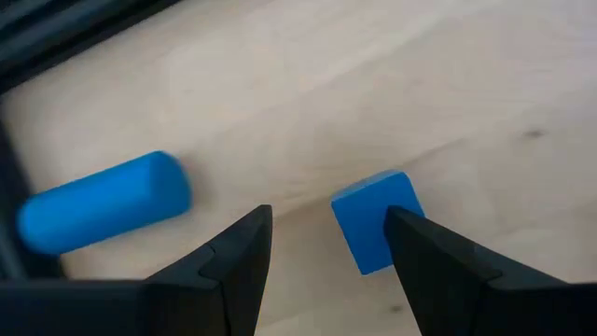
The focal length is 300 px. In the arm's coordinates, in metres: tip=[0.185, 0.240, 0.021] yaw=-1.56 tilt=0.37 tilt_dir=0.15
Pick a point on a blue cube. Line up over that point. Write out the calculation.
Blue cube: pixel (375, 219)
Spot straight below the gripper: (327, 215)
Gap right in the image ≈ 0.017 m
Gap up in the image ≈ 0.002 m
Image right, in the arm's axes = (cos(yaw), sin(yaw)) = (cos(-1.56), sin(-1.56)) = (0.011, -1.000)
Image up, in the arm's axes = (-sin(yaw), cos(yaw)) = (1.000, 0.011)
Move = gap right * image right + gap up * image up = 0.017 * (0.011, -1.000) + 0.002 * (1.000, 0.011) = (0.002, -0.017) m
Target = tip + move = (0.185, 0.240) + (0.002, -0.017) = (0.187, 0.223) m
Length of the move = sqrt(0.002^2 + (-0.017)^2) = 0.017 m
Lined up already (within 0.02 m)? 0.017 < 0.02, so yes
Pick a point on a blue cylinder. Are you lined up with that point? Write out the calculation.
Blue cylinder: pixel (104, 204)
Spot straight below the gripper: (327, 215)
Gap right in the image ≈ -0.089 m
Gap up in the image ≈ 0.006 m
Image right, in the arm's axes = (cos(yaw), sin(yaw)) = (cos(-1.56), sin(-1.56)) = (0.011, -1.000)
Image up, in the arm's axes = (-sin(yaw), cos(yaw)) = (1.000, 0.011)
Move = gap right * image right + gap up * image up = -0.089 * (0.011, -1.000) + 0.006 * (1.000, 0.011) = (0.005, 0.089) m
Target = tip + move = (0.185, 0.240) + (0.005, 0.089) = (0.190, 0.329) m
Length of the move = sqrt(0.005^2 + 0.089^2) = 0.089 m
Lined up (within 0.02 m)? 0.089 >= 0.02, so no
